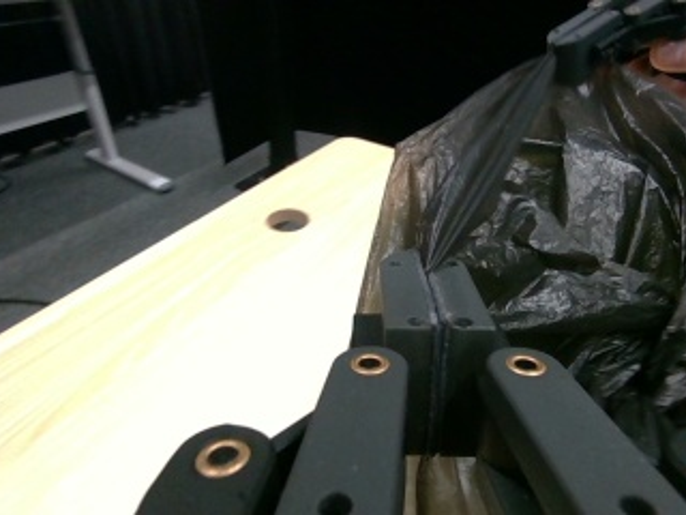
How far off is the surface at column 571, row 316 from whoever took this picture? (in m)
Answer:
0.142 m
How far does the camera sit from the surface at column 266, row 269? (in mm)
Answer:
482 mm
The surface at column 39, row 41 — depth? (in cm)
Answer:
181.5 cm
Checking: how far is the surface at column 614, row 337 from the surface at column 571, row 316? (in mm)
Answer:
18 mm
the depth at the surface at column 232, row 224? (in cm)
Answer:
54.7 cm
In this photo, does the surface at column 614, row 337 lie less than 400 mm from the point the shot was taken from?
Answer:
Yep
